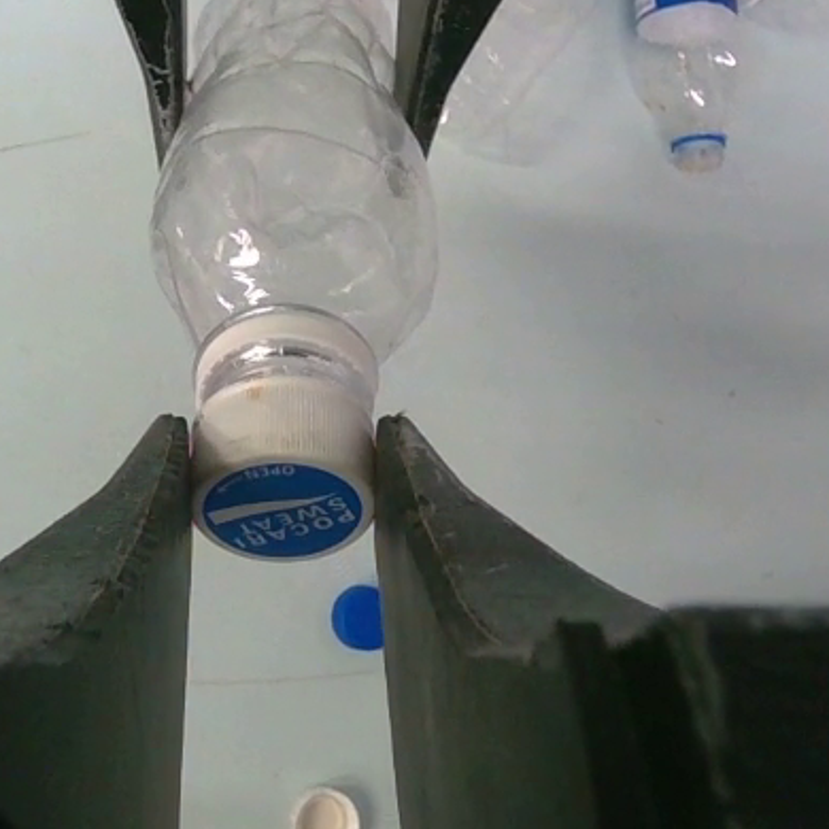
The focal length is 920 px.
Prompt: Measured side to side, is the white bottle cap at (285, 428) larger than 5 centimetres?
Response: no

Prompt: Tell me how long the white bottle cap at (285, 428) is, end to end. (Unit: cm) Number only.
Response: 4.1

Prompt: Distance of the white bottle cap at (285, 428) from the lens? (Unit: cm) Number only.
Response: 13.2

